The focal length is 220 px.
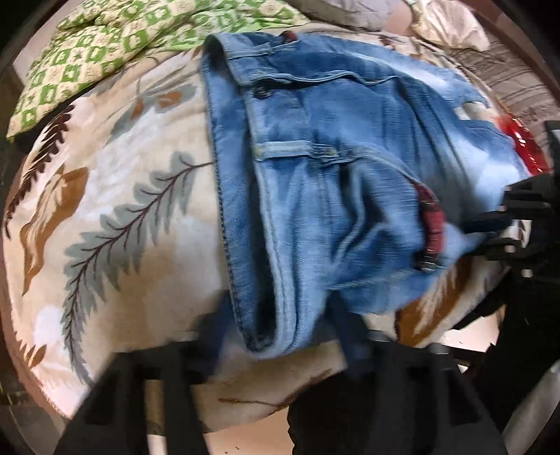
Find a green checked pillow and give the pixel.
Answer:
(104, 46)

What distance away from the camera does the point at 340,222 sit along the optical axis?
0.126 m

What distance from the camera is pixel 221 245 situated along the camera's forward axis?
0.142 meters

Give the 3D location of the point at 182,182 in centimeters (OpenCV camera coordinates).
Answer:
(-7.6, -4.7, 15.5)

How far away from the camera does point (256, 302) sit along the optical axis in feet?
0.389

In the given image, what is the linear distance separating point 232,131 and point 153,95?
0.569 ft

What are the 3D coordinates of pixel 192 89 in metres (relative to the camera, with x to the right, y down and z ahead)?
(-0.105, -0.185, 0.199)

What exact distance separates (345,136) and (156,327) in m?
0.195

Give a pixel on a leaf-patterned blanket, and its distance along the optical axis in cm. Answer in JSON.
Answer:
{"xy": [116, 224], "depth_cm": 14.2}

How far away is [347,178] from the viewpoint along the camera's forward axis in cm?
13.0

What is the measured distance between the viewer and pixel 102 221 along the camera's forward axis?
142 millimetres

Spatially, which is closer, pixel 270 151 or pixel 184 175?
pixel 270 151

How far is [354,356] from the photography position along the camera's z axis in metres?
0.069

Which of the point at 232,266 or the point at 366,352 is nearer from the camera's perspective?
the point at 366,352

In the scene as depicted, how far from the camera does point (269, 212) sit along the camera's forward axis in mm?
116

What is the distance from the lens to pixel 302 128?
0.141 meters

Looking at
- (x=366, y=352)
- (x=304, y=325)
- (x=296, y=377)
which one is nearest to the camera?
(x=366, y=352)

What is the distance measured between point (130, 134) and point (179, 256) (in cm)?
16.5

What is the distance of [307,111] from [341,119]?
2.8cm
